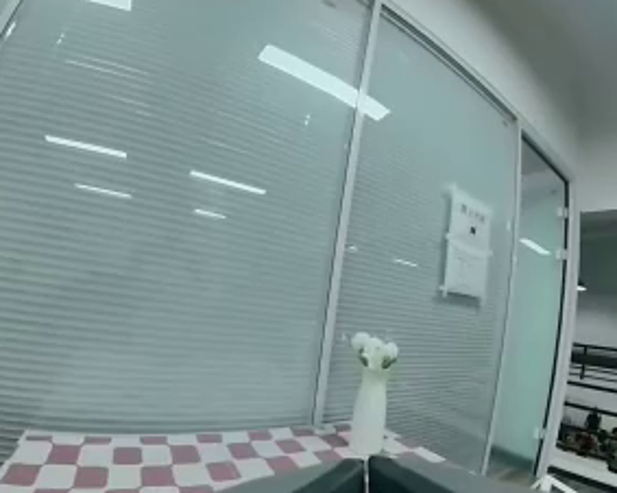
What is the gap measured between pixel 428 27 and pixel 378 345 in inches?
57.15

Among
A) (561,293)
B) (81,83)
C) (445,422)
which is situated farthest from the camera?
(561,293)

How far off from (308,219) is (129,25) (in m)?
0.760

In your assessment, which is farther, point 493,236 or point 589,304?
point 589,304

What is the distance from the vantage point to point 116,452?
602mm

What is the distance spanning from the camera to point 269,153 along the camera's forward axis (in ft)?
3.170

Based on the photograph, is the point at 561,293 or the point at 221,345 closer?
the point at 221,345

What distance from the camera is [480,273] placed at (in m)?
1.394

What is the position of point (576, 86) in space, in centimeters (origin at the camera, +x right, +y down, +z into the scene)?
(227.2, -149.8, 220.9)

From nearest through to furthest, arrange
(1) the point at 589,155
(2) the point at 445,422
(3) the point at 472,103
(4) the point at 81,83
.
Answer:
(4) the point at 81,83, (2) the point at 445,422, (3) the point at 472,103, (1) the point at 589,155

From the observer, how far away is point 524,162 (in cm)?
173.0

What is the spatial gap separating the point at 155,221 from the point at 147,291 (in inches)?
6.86

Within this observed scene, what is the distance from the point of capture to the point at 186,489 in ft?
1.693

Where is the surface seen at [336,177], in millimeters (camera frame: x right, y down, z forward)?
(90, -225, 1067)

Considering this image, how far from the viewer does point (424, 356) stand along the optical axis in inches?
47.26

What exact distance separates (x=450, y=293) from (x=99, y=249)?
1245mm

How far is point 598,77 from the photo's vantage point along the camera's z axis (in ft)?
6.700

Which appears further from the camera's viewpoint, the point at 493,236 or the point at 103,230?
the point at 493,236

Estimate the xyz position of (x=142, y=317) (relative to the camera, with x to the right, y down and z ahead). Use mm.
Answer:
(-415, 167, 778)

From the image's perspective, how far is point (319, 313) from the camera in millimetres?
997

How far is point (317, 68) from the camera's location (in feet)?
3.490

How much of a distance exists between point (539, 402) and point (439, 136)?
1881 mm

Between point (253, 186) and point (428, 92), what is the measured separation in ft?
2.975
